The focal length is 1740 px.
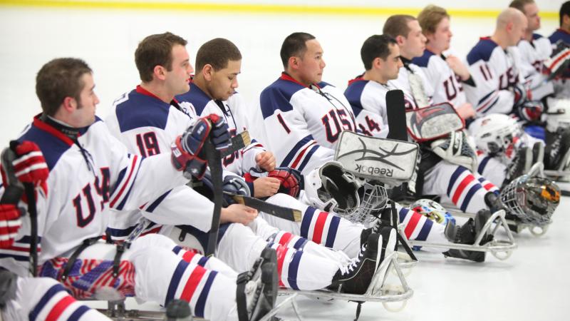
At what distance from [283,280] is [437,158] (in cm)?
350

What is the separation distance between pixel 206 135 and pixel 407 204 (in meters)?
4.35

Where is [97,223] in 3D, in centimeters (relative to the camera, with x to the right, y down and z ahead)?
(-60, 20, 557)

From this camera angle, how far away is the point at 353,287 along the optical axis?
21.8 ft

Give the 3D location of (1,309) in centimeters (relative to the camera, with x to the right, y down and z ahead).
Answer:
(-84, 44, 515)

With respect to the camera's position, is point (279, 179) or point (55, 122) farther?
point (279, 179)

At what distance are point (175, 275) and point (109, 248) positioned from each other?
292mm

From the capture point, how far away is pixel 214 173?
5977 millimetres

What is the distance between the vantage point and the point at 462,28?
82.8 feet

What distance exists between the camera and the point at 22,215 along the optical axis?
199 inches

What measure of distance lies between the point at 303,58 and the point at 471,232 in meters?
1.24

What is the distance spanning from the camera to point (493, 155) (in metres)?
11.3

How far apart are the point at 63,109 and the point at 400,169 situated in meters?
2.69

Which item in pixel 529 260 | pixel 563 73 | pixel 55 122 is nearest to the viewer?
pixel 55 122

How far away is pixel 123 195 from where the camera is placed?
5.90m

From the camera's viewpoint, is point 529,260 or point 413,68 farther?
point 413,68

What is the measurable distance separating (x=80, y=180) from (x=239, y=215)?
50.8 inches

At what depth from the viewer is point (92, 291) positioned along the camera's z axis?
551 centimetres

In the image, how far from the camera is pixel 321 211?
7.63 meters

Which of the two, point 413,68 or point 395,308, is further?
point 413,68

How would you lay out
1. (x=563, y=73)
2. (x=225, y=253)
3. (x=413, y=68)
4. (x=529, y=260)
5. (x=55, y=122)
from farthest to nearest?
(x=563, y=73) > (x=413, y=68) > (x=529, y=260) > (x=225, y=253) > (x=55, y=122)

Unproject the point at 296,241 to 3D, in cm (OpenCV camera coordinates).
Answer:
(4, 32, 700)

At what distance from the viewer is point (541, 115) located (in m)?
13.6
